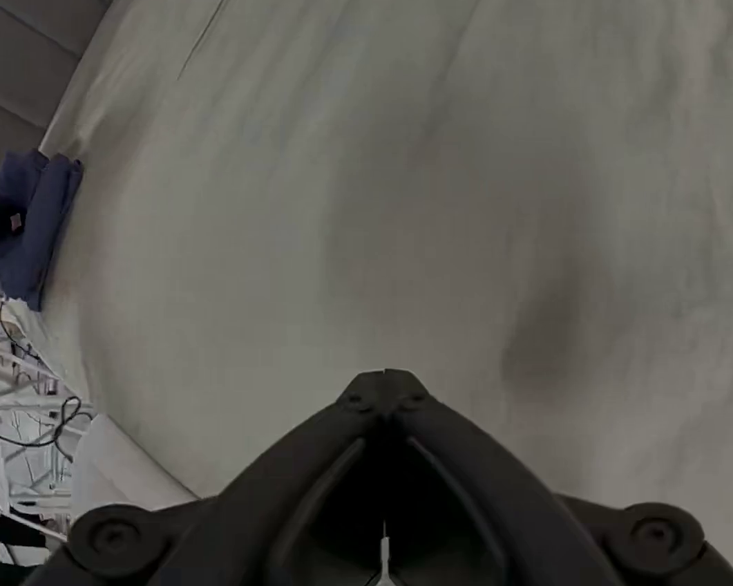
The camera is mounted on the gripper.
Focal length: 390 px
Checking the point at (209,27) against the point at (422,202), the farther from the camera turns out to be the point at (209,27).
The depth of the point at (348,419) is 86 mm.
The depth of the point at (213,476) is 207 mm.
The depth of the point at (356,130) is 187 mm.
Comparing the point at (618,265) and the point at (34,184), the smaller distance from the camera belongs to the point at (618,265).
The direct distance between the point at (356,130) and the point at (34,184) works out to 430 mm.
